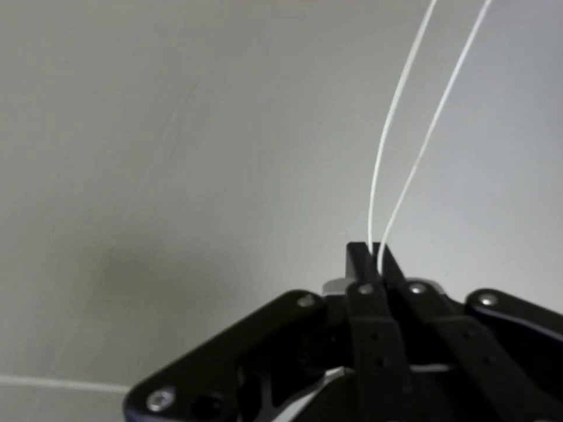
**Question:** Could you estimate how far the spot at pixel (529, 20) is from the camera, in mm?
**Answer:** I'd estimate 494 mm.

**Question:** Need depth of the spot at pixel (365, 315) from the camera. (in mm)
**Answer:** Roughly 110 mm.

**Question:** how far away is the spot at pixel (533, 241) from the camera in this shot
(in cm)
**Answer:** It's roughly 44.6 cm from the lens.

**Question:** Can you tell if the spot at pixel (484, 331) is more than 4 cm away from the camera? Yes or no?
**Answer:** yes

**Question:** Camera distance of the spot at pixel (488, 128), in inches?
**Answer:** Close to 18.5 in.

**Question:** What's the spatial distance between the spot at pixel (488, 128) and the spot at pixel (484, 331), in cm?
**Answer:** I get 43.2 cm.

